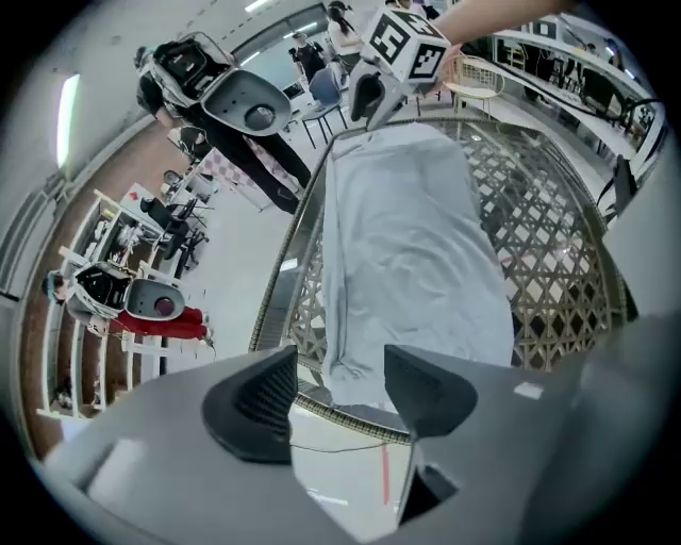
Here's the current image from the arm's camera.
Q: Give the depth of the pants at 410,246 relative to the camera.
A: 211 mm
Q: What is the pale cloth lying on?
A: A table with a lattice pattern
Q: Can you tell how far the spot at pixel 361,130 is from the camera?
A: 362 mm
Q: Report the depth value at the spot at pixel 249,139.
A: 871 mm
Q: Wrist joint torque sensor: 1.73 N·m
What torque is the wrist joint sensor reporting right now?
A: The wrist joint torque sensor reads 1.73 N·m.
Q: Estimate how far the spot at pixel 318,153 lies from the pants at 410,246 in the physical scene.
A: 2170 mm
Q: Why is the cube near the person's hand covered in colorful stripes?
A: It isn't; it has black-and-white square markers.
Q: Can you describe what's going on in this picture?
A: A fisheye view past dark gripper fingers shows a pale cloth spread on a table with a lattice pattern, while people wearing backpack-like gear stand around a busy room.
